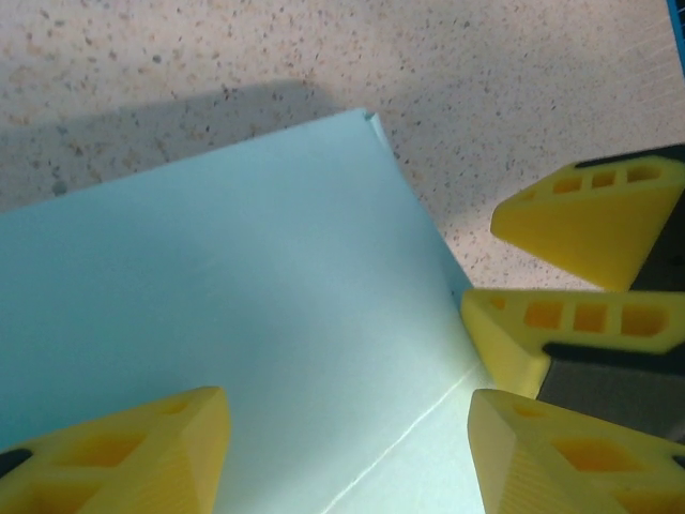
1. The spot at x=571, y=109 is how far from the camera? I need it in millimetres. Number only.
336
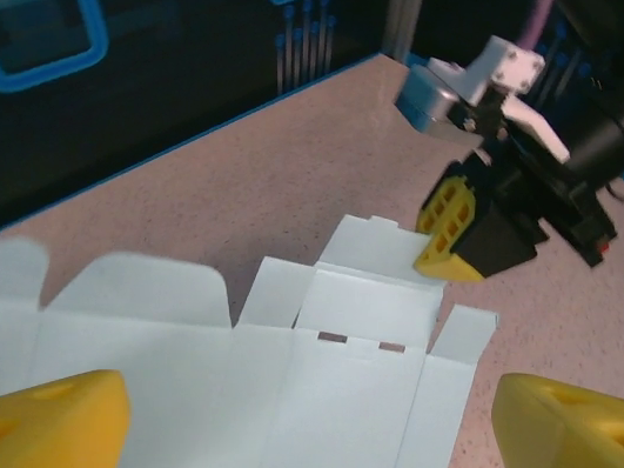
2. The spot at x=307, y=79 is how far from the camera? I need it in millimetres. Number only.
786
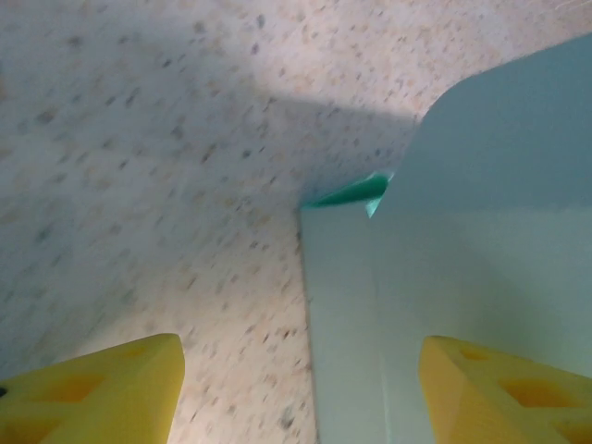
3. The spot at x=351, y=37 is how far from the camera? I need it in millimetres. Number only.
168
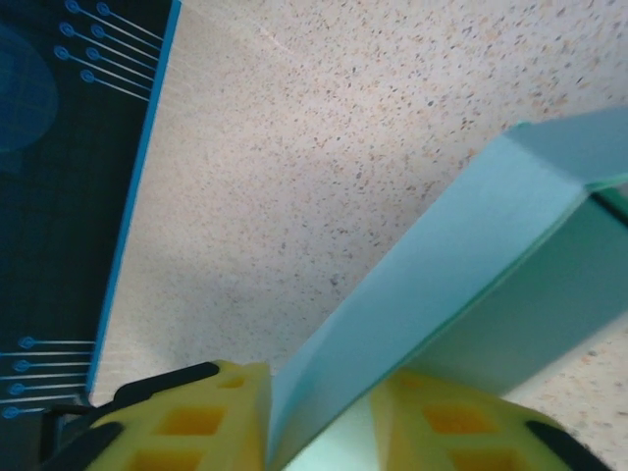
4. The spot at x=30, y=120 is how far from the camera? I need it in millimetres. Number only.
564
